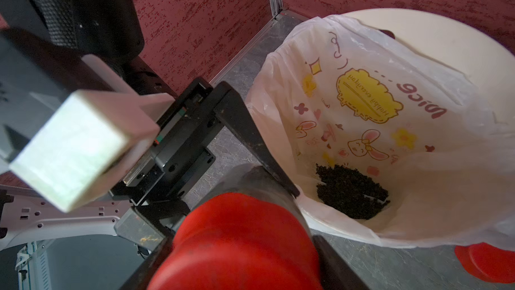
Q: By how much should the gripper move forward to bring its tips level with the printed white bag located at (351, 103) in centimetres?
A: About 25.6 cm.
Q: You're trying to reach the printed white bag. Move left or right?
A: Right.
Q: distance from fingertips to the red lid located at (242, 263) in centimetres?
A: About 4.1 cm.
